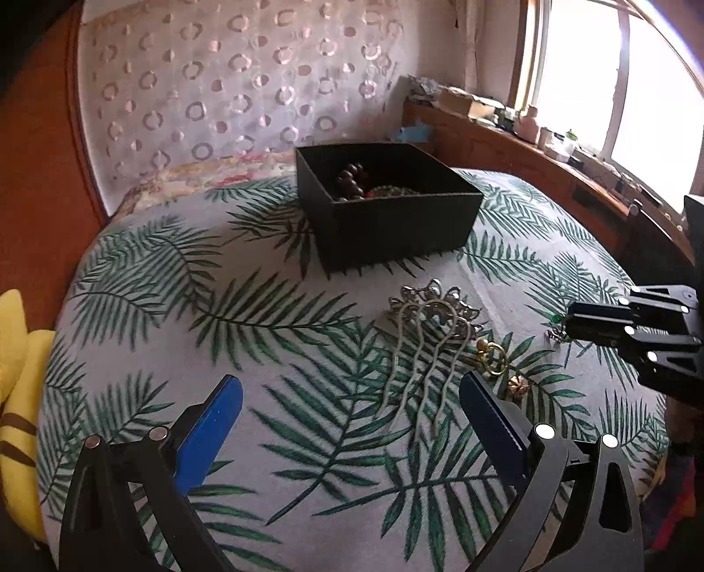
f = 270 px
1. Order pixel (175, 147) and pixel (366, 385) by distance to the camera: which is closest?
Pixel (366, 385), it seems.
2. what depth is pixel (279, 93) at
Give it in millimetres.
Maybe 1444 mm.
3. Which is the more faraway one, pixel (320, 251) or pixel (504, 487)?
The more distant is pixel (320, 251).
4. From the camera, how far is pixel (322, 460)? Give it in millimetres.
Looks like 111 mm.
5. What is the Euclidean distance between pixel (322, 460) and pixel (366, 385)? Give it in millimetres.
Roughly 47 mm in a straight line.
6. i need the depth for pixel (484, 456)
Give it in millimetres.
About 112 mm.
